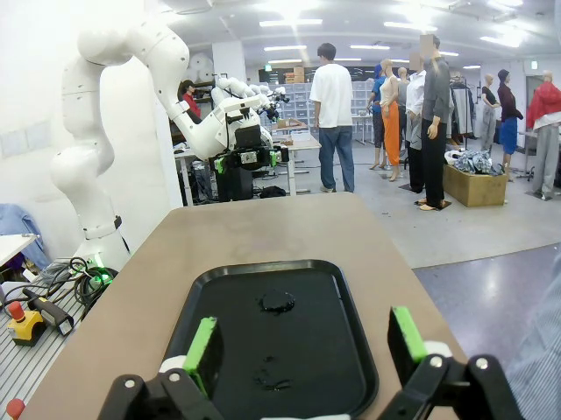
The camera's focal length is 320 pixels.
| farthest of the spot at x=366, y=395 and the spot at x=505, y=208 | spot at x=505, y=208 |
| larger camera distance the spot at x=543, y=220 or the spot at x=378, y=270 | spot at x=543, y=220 |
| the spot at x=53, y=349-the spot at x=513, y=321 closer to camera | spot at x=53, y=349 |
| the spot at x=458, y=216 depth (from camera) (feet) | 9.6 |
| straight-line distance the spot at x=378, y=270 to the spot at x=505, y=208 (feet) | 11.3 |
